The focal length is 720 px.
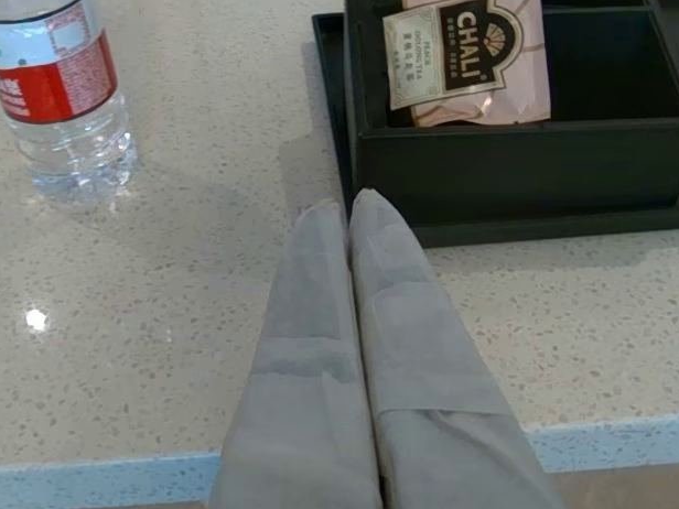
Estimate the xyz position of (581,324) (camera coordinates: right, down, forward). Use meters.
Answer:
(0.111, 0.033, 0.343)

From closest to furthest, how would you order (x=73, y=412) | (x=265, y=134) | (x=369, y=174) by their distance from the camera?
(x=73, y=412)
(x=369, y=174)
(x=265, y=134)

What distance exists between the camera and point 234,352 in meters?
0.330

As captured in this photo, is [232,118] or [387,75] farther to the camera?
[232,118]

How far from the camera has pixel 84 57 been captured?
1.138ft

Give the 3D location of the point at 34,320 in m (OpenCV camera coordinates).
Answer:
(-0.151, 0.033, 0.343)

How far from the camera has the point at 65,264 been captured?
0.370m

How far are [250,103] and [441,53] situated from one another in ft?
0.520

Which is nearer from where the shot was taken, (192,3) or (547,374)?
(547,374)

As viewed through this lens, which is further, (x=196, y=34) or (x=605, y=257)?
(x=196, y=34)

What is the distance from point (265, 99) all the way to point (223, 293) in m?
0.177

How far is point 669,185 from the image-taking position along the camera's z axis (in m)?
0.370

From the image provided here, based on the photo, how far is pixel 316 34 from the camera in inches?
20.45

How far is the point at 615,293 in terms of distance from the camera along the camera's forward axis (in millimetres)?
356

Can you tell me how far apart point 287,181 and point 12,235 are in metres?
0.157

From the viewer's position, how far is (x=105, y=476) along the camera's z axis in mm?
296

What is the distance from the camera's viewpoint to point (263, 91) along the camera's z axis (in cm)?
48.9

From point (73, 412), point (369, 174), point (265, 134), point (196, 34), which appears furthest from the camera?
point (196, 34)

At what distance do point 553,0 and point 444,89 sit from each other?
10.6 cm

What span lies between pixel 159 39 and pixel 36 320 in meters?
0.285

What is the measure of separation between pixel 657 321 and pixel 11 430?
0.296 m

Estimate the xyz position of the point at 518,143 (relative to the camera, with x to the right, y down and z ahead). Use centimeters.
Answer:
(8.3, -5.1, 34.6)

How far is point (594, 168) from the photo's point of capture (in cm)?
35.9
